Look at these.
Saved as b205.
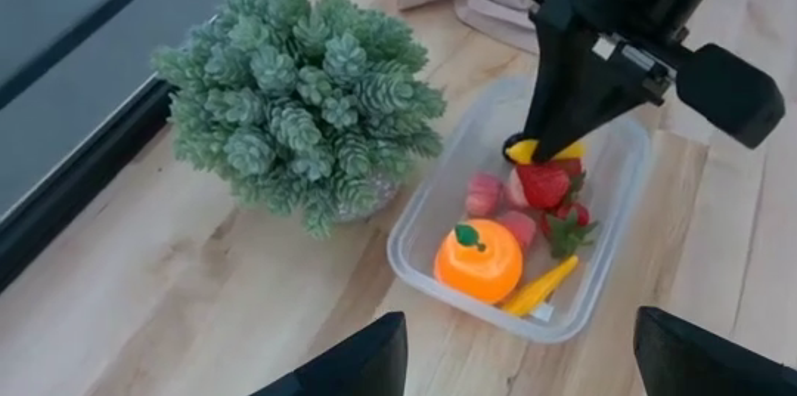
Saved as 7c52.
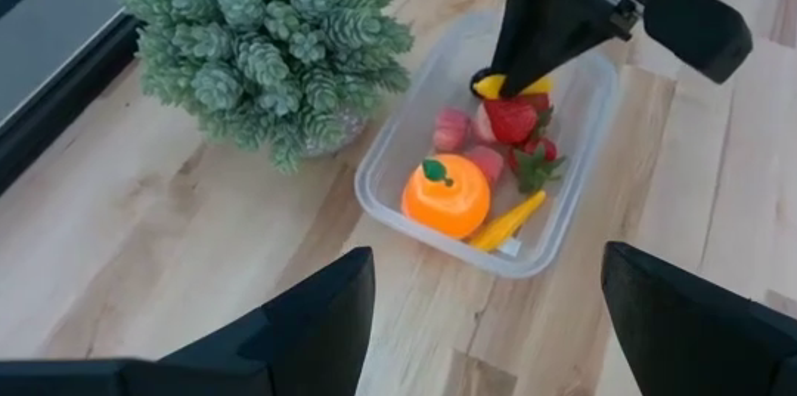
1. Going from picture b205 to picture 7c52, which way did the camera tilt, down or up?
down
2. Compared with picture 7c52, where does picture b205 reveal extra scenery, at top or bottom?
top
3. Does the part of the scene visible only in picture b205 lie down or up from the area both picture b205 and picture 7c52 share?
up
